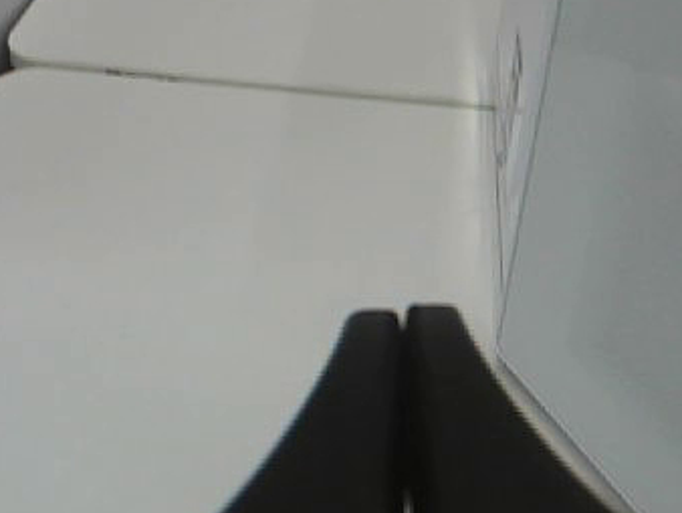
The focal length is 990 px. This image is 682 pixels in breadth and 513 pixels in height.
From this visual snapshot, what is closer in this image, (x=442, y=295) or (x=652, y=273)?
(x=652, y=273)

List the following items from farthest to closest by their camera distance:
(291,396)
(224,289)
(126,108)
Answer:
(126,108) → (224,289) → (291,396)

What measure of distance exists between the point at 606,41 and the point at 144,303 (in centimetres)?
29.0

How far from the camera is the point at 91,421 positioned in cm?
48.9

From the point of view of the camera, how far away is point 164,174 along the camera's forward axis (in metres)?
0.625

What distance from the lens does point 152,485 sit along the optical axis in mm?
464

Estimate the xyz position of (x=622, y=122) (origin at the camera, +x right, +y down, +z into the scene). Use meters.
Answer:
(0.111, -0.052, 0.382)

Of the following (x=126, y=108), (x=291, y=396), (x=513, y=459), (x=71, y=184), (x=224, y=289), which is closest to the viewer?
(x=513, y=459)

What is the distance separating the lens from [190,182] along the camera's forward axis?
61.9cm

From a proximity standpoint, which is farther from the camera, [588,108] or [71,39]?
[71,39]

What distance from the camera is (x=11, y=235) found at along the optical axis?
58.2cm

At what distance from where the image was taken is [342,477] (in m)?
0.085

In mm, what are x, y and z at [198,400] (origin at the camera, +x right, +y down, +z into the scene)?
(-68, 68, 498)

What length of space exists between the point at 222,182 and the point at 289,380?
6.35 inches

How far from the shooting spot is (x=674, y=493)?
16.81 inches

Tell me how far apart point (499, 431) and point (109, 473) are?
40.3cm

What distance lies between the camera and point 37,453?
476 millimetres

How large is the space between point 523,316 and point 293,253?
148 mm

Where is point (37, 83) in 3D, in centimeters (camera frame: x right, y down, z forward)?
(-20.8, -11.9, 69.3)

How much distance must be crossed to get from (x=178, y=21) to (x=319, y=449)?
0.702m

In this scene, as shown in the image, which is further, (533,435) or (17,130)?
(17,130)

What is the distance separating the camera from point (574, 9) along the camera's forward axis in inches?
14.83

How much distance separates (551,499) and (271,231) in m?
0.513
